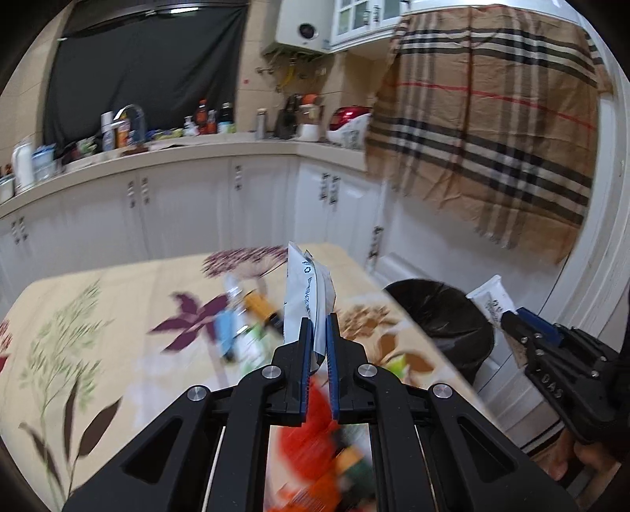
Out of the plaid cloth at (x=492, y=150) and the white plastic packet at (x=307, y=292), which is closer in?
Answer:
The white plastic packet.
What is the depth value of the spot at pixel (x=191, y=117)? Round it. Don't use digits.
Answer:
One hundred eighteen centimetres.
farther from camera: the spot at pixel (x=265, y=240) or the spot at pixel (x=351, y=447)?
Answer:
The spot at pixel (x=265, y=240).
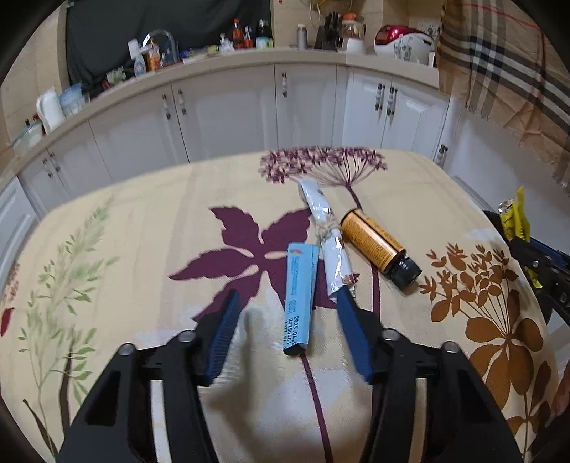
Out of the amber bottle at (x=378, y=244) and the spot at pixel (x=342, y=196), which is closer in?
Answer:
The amber bottle at (x=378, y=244).
What is the depth value of the floral cloth at (x=143, y=232)? Round it. Don't use digits.
Answer:
Eighteen centimetres.
farther from camera: the blue packet at (x=299, y=299) or the white wrapper at (x=330, y=235)?
Answer:
The white wrapper.
